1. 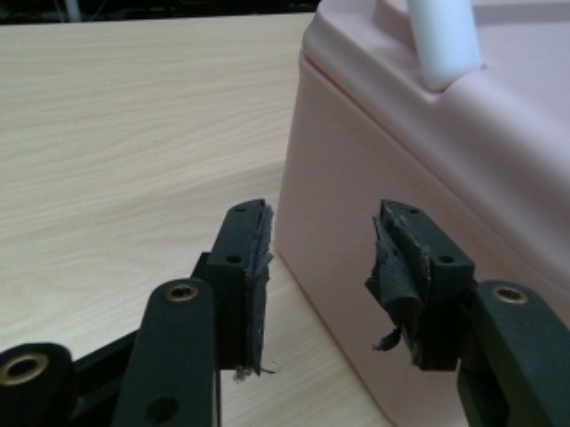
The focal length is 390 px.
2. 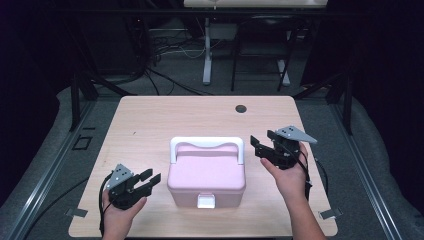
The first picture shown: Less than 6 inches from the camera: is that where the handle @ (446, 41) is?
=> Yes
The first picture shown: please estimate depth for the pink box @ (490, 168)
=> 4.1 inches
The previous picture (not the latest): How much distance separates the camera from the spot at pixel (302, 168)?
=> 7.6 inches
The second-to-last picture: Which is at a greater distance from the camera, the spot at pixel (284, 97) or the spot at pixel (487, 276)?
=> The spot at pixel (284, 97)
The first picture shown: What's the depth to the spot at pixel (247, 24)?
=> 20.2 inches
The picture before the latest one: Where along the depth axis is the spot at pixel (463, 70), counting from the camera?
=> 4.4 inches
